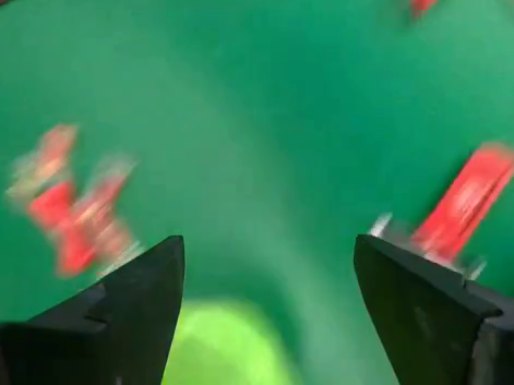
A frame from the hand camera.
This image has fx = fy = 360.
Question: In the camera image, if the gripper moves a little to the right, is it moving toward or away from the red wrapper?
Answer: Toward.

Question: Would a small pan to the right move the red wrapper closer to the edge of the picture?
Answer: No.

